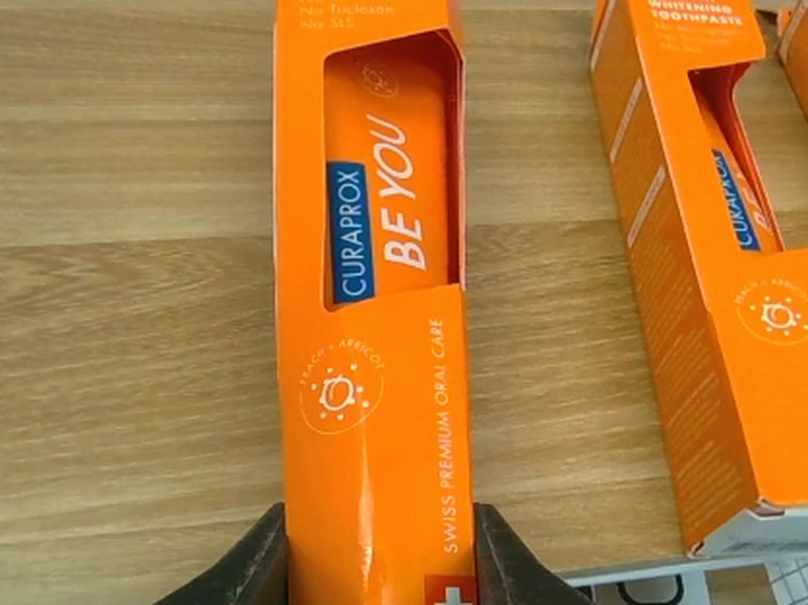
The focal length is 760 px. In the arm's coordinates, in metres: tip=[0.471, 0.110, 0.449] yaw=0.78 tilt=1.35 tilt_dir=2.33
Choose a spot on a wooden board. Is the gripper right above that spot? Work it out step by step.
Wooden board: pixel (78, 443)
Spot straight below the gripper: (387, 519)
Error right in the picture ≈ -0.067 m
Error up in the picture ≈ 0.019 m
Picture right, in the arm's axes = (cos(yaw), sin(yaw)) = (cos(0.78), sin(0.78)) = (0.711, 0.703)
Picture up, in the arm's axes = (-sin(yaw), cos(yaw)) = (-0.703, 0.711)
Move = error right * picture right + error up * picture up = -0.067 * (0.711, 0.703) + 0.019 * (-0.703, 0.711) = (-0.061, -0.034) m
New position = tip + move = (0.471, 0.110) + (-0.061, -0.034) = (0.410, 0.076) m
Length of the move = sqrt((-0.061)^2 + (-0.034)^2) = 0.070 m
Lined up (within 0.02 m)? 0.070 >= 0.02, so no
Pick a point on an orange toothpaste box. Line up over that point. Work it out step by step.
Orange toothpaste box: pixel (785, 433)
Spot straight below the gripper: (387, 519)
Error right in the picture ≈ 0.074 m
Error up in the picture ≈ 0.011 m
Picture right, in the arm's axes = (cos(yaw), sin(yaw)) = (cos(0.78), sin(0.78)) = (0.711, 0.703)
Picture up, in the arm's axes = (-sin(yaw), cos(yaw)) = (-0.703, 0.711)
Move = error right * picture right + error up * picture up = 0.074 * (0.711, 0.703) + 0.011 * (-0.703, 0.711) = (0.045, 0.060) m
New position = tip + move = (0.471, 0.110) + (0.045, 0.060) = (0.516, 0.170) m
Length of the move = sqrt(0.045^2 + 0.060^2) = 0.075 m
Already lined up (within 0.02 m)? 0.075 >= 0.02, so no
